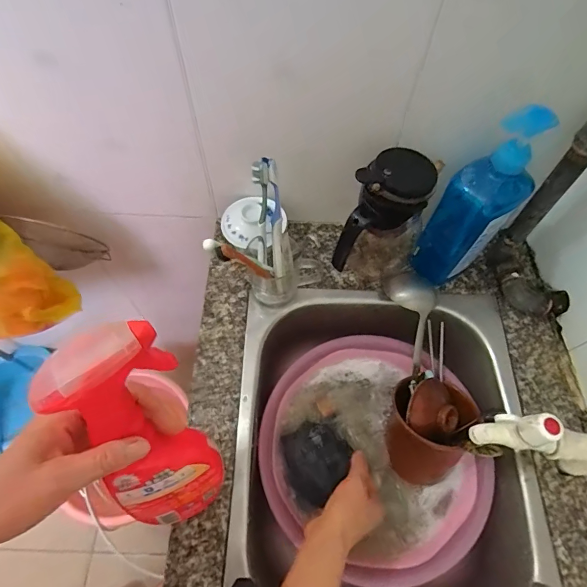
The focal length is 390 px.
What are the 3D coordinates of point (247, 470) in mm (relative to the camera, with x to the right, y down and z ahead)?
(-54, 211, 464)

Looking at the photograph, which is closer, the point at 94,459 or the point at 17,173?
the point at 94,459

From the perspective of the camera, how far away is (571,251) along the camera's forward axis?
1.805ft

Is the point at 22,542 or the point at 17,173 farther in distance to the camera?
the point at 22,542

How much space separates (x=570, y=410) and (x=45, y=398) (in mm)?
587

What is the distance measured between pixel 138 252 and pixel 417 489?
0.57m

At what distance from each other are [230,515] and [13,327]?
1.328ft

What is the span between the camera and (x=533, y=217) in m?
0.51

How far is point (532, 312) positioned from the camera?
0.56 m

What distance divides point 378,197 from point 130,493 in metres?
0.38

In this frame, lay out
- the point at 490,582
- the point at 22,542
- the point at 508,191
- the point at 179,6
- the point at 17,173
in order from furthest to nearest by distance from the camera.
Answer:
1. the point at 22,542
2. the point at 17,173
3. the point at 490,582
4. the point at 508,191
5. the point at 179,6

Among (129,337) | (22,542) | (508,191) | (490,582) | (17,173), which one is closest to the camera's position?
(129,337)

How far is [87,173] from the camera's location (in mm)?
580

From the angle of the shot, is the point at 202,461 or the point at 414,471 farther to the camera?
the point at 414,471

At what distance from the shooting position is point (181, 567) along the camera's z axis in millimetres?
413

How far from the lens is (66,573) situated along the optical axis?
41.11 inches

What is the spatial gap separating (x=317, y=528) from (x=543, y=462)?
291mm

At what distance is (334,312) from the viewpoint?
670mm

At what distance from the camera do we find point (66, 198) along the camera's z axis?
1.993 feet

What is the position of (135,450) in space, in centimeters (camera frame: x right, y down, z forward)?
(-11.6, 11.5, 28.6)

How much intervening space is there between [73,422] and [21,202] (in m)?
0.47

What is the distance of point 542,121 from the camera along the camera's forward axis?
0.37 metres

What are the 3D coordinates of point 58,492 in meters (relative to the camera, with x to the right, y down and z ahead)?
(-0.159, 0.134, 0.264)
